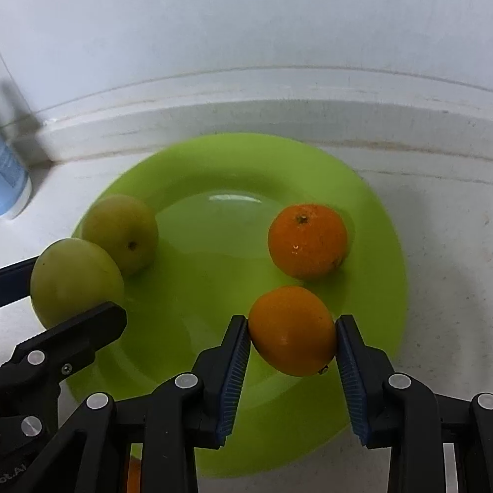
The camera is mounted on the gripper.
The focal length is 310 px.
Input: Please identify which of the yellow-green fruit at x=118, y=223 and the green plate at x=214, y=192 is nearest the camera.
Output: The yellow-green fruit.
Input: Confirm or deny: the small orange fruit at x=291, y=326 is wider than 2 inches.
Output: No.
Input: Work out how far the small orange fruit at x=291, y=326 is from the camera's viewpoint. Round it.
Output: 0.11 metres.
